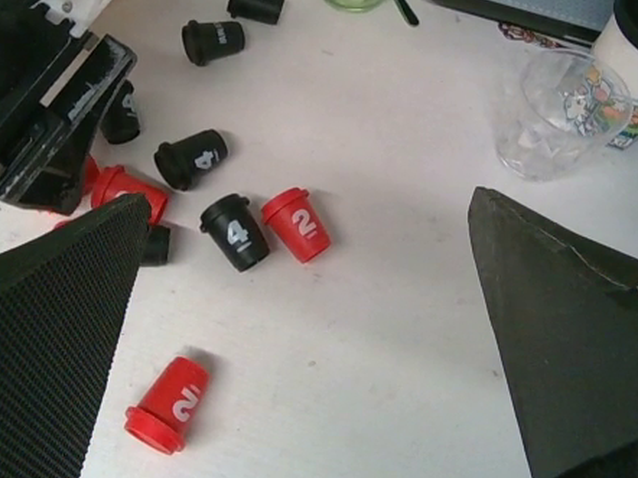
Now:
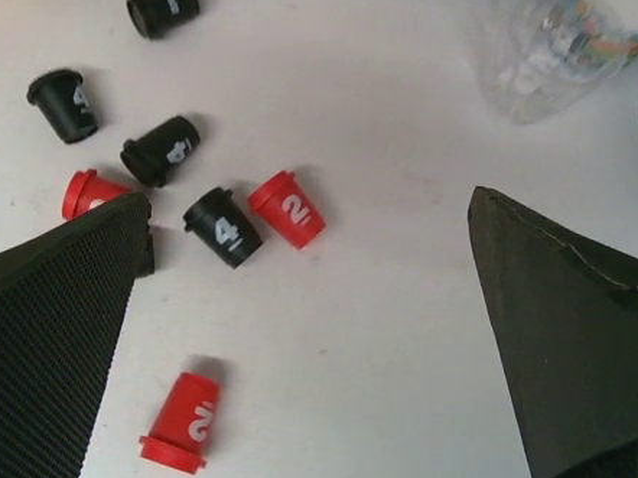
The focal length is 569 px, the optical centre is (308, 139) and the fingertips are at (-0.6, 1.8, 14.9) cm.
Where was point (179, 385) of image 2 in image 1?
[172, 366]
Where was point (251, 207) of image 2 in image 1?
[263, 216]
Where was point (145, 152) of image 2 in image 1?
[176, 153]
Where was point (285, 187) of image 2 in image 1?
[296, 200]
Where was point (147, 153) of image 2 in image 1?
[178, 155]
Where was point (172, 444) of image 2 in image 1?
[156, 417]
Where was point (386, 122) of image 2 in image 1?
[401, 161]
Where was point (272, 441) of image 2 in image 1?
[251, 440]
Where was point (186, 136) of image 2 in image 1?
[215, 147]
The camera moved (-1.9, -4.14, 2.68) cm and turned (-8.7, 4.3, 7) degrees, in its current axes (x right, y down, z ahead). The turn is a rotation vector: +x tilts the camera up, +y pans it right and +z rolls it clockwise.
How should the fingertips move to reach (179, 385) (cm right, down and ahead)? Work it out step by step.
In image 1: (172, 366)
Lens distortion: small
Without the rotation = (172, 366) rotated by (8.7, -4.3, -7) degrees = (157, 291)
Shift in y = 291 − 385 = -94 px
Pixels from centre = 291 − 139 = 152 px
Depth = (focal length × move down − pixels from centre × move ahead) / shift = (569 × (-4.14) − 152 × 2.68) / (-94) = (-2355.66 − 407.36) / (-94) = -2763.02 / (-94) = 29.4 cm
Right of the camera ≈ -6.8 cm
Down from the camera ≈ 12.9 cm
Offset = (right, down, depth) − fingertips = (-6.8, 12.9, 29.4) − (-0.6, 1.8, 14.9) = (-6.2, 11.1, 14.5) cm
Between the fingers? no
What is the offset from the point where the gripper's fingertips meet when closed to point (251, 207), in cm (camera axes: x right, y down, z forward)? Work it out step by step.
In image 1: (263, 216)
Lens distortion: small
Without the rotation = (263, 216) rotated by (8.7, -4.3, -7) degrees = (225, 137)
Shift in y = 137 − 207 = -70 px
Pixels from centre = 137 − 139 = -2 px
Depth = (focal length × move down − pixels from centre × move ahead) / shift = (569 × (-4.14) − (-2) × 2.68) / (-70) = (-2355.66 − (-5.36)) / (-70) = -2350.3 / (-70) = 33.6 cm
Right of the camera = (x − centre x) × depth / focal length = (251 − 308) × 33.6 / 569 = -3.4 cm
Down from the camera = (y − centre y) × depth / focal length = (207 − 139) × 33.6 / 569 = 4.0 cm
Offset = (right, down, depth) − fingertips = (-3.4, 4.0, 33.6) − (-0.6, 1.8, 14.9) = (-2.8, 2.2, 18.7) cm
Between the fingers? no
